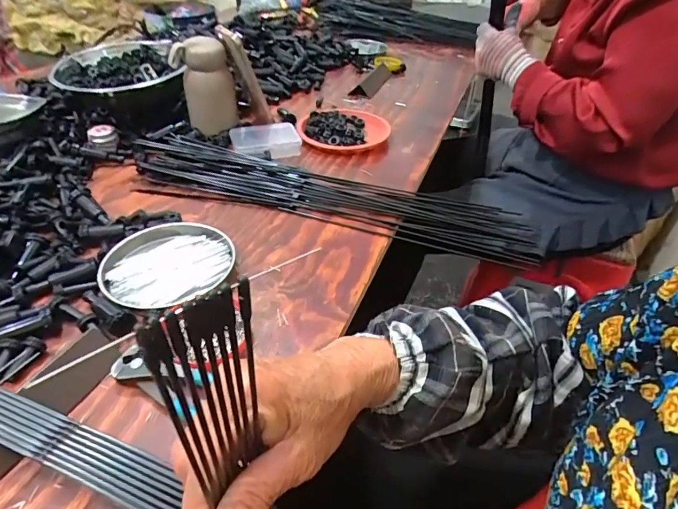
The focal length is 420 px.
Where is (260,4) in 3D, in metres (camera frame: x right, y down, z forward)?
(-0.273, -0.876, 1.487)

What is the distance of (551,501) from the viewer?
0.262 m

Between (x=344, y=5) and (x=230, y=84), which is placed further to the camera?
(x=344, y=5)

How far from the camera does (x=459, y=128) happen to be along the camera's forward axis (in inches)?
101.49

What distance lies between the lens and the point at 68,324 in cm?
40.2

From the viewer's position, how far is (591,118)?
2.140 ft

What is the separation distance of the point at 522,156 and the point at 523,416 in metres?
0.778

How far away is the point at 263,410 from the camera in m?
0.206

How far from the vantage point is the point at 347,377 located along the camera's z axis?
0.246 metres

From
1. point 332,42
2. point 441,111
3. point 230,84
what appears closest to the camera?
point 230,84

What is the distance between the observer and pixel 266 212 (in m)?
0.558

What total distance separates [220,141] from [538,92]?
1.731 feet

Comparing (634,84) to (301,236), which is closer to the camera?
(301,236)

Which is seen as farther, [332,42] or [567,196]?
[332,42]

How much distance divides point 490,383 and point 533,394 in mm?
35

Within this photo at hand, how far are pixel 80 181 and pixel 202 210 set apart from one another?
7.01 inches

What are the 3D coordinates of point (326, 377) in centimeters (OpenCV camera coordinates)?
(-0.7, 6.9, 23.7)

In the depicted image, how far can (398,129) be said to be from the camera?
31.34 inches

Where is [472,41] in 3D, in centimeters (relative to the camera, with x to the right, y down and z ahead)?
(37.7, -60.2, 120.4)

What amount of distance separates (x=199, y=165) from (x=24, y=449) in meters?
0.410

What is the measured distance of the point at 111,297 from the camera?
41.3cm

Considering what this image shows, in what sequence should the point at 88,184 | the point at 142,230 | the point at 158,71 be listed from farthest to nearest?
the point at 158,71, the point at 88,184, the point at 142,230

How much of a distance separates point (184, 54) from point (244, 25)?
0.405m
